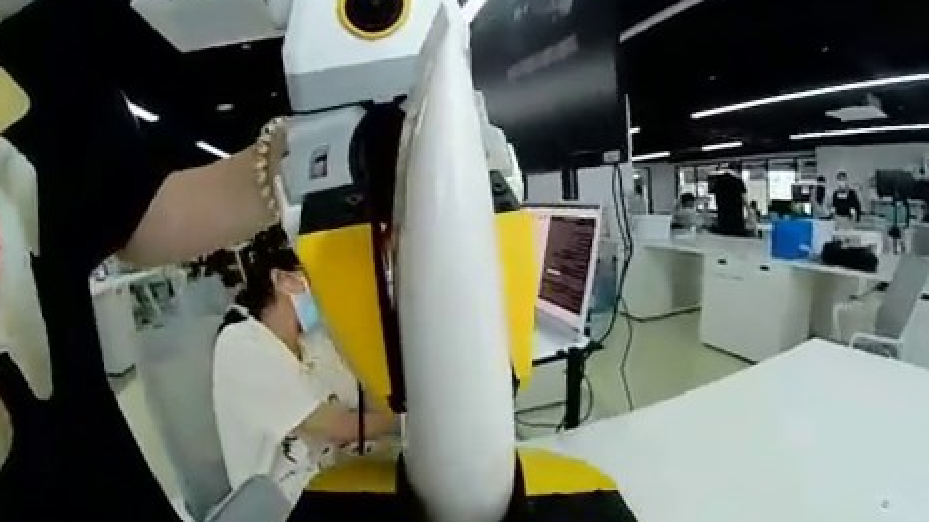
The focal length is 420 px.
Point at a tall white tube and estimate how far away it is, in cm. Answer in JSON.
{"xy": [460, 434], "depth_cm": 8.1}
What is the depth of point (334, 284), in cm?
9.5
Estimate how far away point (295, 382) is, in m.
0.800
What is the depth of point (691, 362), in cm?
261.9
